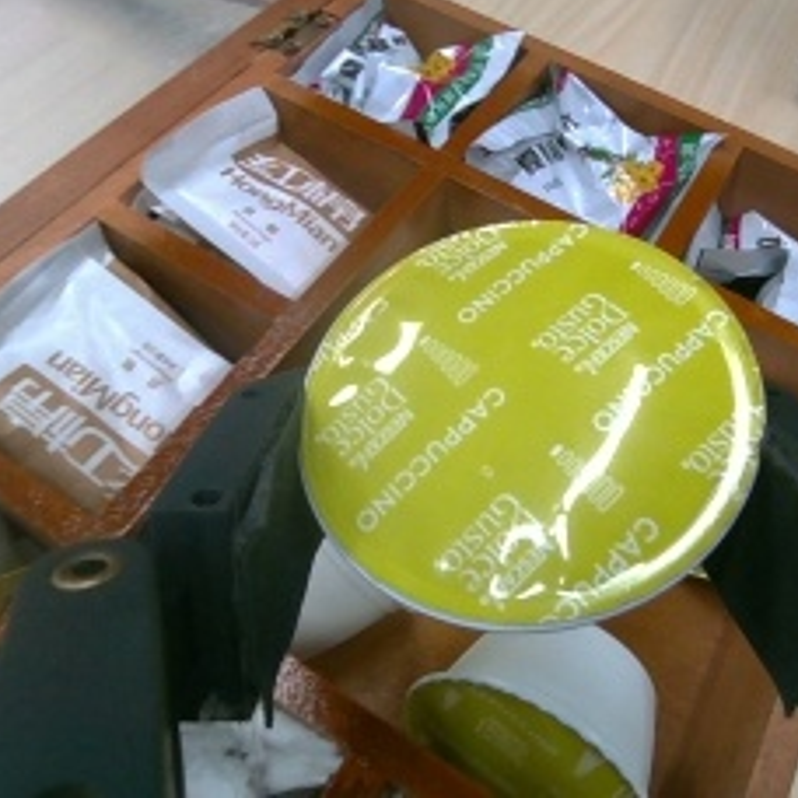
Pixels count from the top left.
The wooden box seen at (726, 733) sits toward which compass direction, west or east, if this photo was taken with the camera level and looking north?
east
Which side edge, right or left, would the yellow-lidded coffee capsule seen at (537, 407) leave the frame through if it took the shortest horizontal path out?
right
